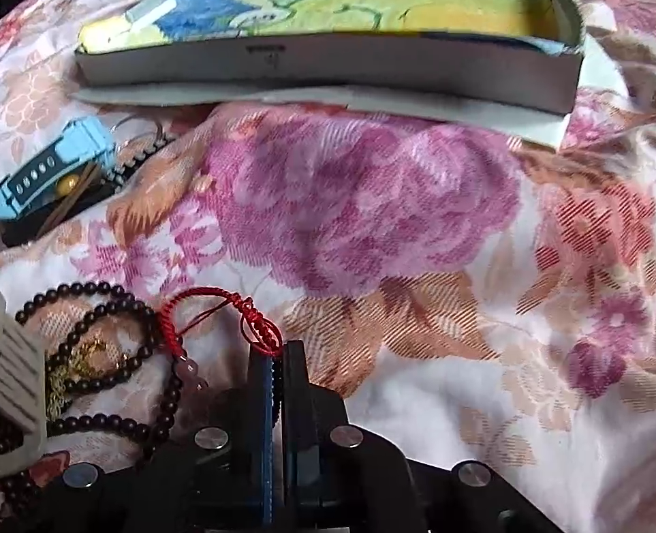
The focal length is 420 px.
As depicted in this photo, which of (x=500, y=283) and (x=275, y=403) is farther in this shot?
(x=500, y=283)

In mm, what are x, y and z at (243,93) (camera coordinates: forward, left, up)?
(228, 48, 102)

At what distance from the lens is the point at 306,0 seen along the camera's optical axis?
0.31m

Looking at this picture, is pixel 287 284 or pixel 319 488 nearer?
pixel 319 488

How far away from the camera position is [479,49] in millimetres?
163

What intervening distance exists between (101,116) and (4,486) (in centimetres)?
25.8

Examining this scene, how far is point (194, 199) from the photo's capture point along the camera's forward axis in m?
0.17

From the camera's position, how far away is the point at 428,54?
17.6 cm

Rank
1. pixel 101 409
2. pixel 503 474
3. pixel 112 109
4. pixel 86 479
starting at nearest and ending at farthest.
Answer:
1. pixel 86 479
2. pixel 503 474
3. pixel 101 409
4. pixel 112 109

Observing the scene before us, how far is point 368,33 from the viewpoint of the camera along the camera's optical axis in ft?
0.58

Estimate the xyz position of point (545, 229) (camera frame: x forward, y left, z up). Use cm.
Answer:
(12.8, -7.4, 1.1)

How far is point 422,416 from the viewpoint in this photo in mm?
118

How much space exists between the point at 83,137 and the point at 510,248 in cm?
21.7

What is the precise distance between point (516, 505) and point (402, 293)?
8.1 cm

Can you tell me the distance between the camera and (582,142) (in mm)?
174

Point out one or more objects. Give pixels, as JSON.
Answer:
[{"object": "red string bracelet", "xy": [223, 315]}]

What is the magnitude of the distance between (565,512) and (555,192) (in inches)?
4.07

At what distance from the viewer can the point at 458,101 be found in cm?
19.1
